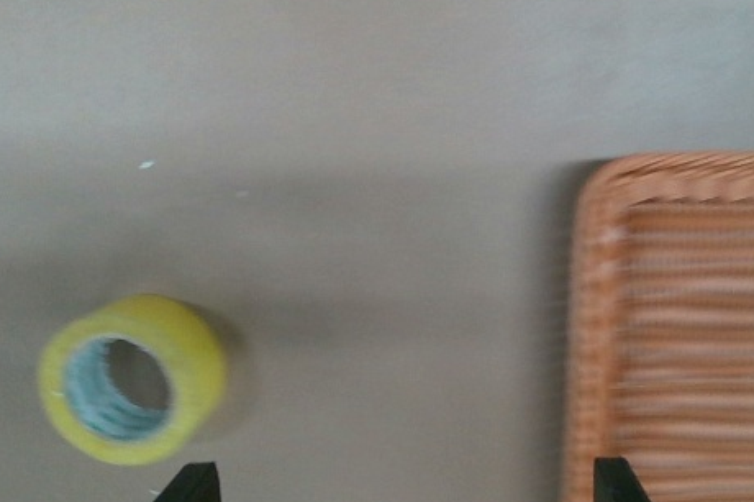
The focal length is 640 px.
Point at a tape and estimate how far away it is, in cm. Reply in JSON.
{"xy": [120, 425], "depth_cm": 44.4}
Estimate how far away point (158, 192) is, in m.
0.439
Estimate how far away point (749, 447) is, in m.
0.454
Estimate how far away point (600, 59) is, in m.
0.412
